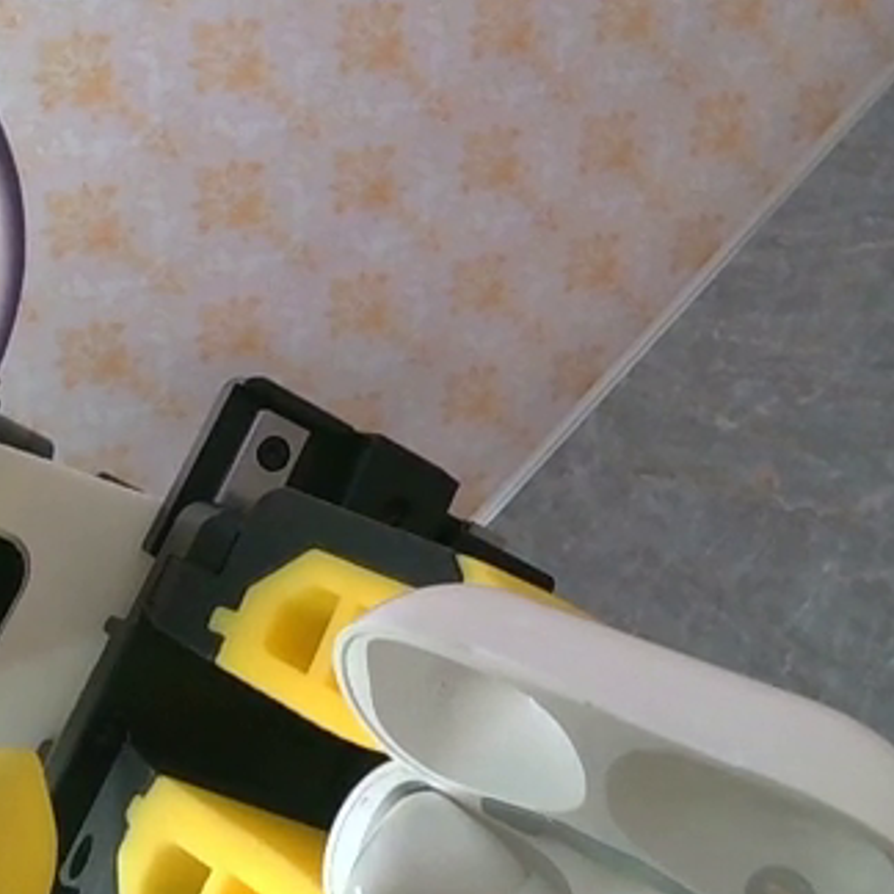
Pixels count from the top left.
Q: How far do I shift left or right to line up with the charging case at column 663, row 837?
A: 1.5 centimetres to the right
